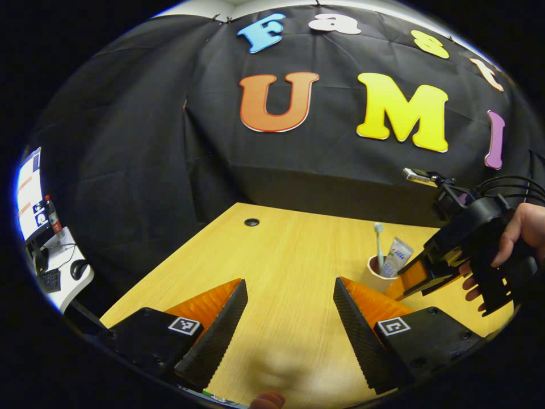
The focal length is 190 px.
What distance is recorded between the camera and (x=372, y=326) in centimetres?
6.5

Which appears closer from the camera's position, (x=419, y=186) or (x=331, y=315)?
(x=331, y=315)

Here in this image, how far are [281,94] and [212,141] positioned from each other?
31.9 centimetres

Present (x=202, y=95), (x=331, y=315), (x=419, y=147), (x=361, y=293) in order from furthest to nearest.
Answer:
(x=202, y=95) → (x=419, y=147) → (x=331, y=315) → (x=361, y=293)

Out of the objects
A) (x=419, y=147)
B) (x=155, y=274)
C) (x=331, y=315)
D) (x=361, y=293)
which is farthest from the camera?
(x=419, y=147)

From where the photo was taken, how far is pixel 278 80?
0.51 metres

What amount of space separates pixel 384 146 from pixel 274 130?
0.37 meters

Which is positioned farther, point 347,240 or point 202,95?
point 202,95

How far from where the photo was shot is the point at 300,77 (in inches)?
18.90

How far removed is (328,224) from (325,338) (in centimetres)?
40.4

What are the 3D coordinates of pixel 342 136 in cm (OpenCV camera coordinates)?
(22.0, -25.4, 51.1)

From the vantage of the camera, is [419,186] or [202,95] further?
[202,95]

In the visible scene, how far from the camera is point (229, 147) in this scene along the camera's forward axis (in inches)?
24.68

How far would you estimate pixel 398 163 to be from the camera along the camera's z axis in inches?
18.34

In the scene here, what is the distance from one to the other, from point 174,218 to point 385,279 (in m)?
0.71

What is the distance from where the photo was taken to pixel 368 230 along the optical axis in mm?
507

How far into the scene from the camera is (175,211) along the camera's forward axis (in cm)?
64.3

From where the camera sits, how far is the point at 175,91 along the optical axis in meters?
0.49

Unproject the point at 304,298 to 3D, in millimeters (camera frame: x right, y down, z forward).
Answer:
(55, 202, 293)

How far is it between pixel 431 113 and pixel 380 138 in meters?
0.24

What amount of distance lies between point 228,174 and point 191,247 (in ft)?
1.18

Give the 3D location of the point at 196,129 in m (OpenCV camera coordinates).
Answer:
(-0.307, -0.332, 0.607)

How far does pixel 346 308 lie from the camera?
0.10m
